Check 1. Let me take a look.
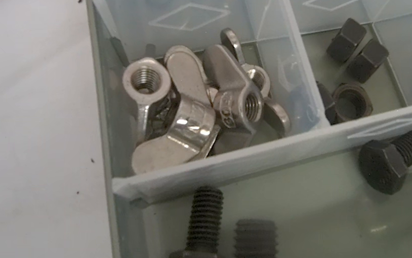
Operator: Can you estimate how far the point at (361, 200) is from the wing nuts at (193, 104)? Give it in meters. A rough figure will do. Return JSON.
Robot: {"result_m": 0.09}
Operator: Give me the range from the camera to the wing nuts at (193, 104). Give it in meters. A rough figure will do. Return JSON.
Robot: {"result_m": 0.14}
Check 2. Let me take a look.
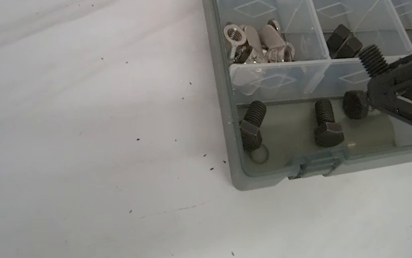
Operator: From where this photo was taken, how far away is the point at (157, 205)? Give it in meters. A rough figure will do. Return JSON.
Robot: {"result_m": 0.24}
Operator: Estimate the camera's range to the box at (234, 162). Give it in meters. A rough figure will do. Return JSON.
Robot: {"result_m": 0.22}
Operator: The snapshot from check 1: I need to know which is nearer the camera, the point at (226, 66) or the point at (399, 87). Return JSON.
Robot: {"result": "point at (226, 66)"}
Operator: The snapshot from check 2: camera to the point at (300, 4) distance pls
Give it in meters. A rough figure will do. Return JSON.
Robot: {"result_m": 0.26}
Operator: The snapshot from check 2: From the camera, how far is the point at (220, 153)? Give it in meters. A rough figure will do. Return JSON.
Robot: {"result_m": 0.26}
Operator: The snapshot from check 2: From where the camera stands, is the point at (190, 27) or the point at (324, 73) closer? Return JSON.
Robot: {"result": "point at (324, 73)"}
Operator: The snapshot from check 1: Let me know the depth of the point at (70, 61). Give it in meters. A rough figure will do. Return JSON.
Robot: {"result_m": 0.18}
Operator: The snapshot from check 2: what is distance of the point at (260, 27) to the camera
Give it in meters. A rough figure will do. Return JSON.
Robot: {"result_m": 0.28}
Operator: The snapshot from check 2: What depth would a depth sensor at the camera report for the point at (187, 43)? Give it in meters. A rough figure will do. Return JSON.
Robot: {"result_m": 0.29}
